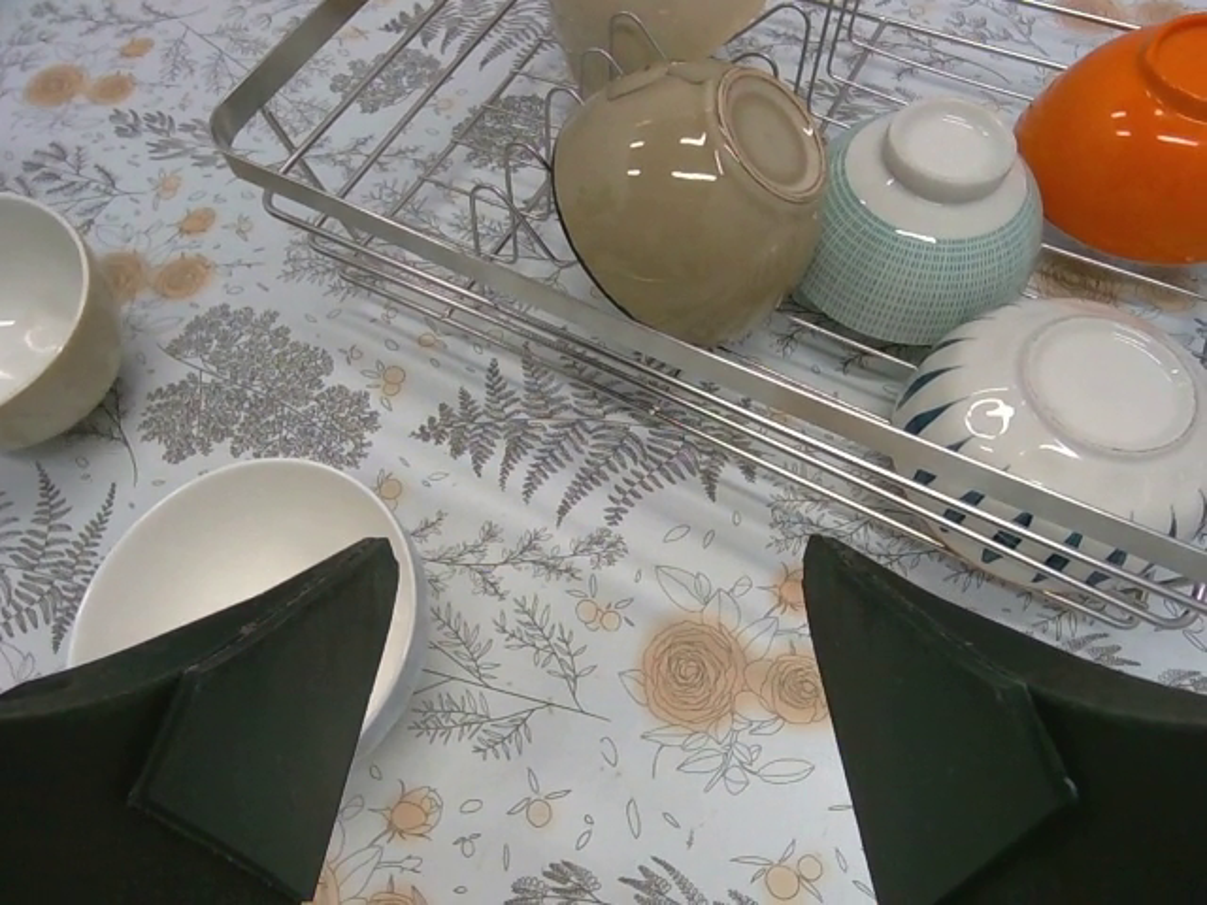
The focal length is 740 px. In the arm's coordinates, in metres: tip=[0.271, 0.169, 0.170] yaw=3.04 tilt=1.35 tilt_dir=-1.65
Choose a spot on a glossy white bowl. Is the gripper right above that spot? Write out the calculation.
Glossy white bowl: at (246, 526)
Spot straight below the gripper: (635, 692)
Gap right in the image ≈ -0.147 m
Gap up in the image ≈ 0.055 m
Image right, in the arm's axes = (cos(yaw), sin(yaw)) = (cos(3.04), sin(3.04)) = (-0.995, 0.101)
Image up, in the arm's axes = (-sin(yaw), cos(yaw)) = (-0.101, -0.995)
Move = gap right · image right + gap up · image up = -0.147 · (-0.995, 0.101) + 0.055 · (-0.101, -0.995) = (0.141, -0.070) m
Target = tip + move = (0.271, 0.169) + (0.141, -0.070) = (0.412, 0.099) m
Length of the move = √(0.141² + (-0.070)²) = 0.157 m
Lined up (within 0.02 m)? 0.157 ≥ 0.02, so no
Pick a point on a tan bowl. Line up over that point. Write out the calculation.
Tan bowl: at (689, 170)
Spot straight below the gripper: (635, 692)
Gap right in the image ≈ 0.027 m
Gap up in the image ≈ 0.142 m
Image right, in the arm's axes = (cos(yaw), sin(yaw)) = (cos(3.04), sin(3.04)) = (-0.995, 0.101)
Image up, in the arm's axes = (-sin(yaw), cos(yaw)) = (-0.101, -0.995)
Move = gap right · image right + gap up · image up = 0.027 · (-0.995, 0.101) + 0.142 · (-0.101, -0.995) = (-0.041, -0.139) m
Target = tip + move = (0.271, 0.169) + (-0.041, -0.139) = (0.230, 0.030) m
Length of the move = √((-0.041)² + (-0.139)²) = 0.145 m
Lined up already (within 0.02 m)? 0.145 ≥ 0.02, so no
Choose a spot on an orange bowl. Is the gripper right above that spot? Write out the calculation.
Orange bowl: at (1113, 142)
Spot straight below the gripper: (635, 692)
Gap right in the image ≈ 0.205 m
Gap up in the image ≈ 0.205 m
Image right, in the arm's axes = (cos(yaw), sin(yaw)) = (cos(3.04), sin(3.04)) = (-0.995, 0.101)
Image up, in the arm's axes = (-sin(yaw), cos(yaw)) = (-0.101, -0.995)
Move = gap right · image right + gap up · image up = 0.205 · (-0.995, 0.101) + 0.205 · (-0.101, -0.995) = (-0.225, -0.183) m
Target = tip + move = (0.271, 0.169) + (-0.225, -0.183) = (0.046, -0.014) m
Length of the move = √((-0.225)² + (-0.183)²) = 0.290 m
Lined up (within 0.02 m)? 0.290 ≥ 0.02, so no
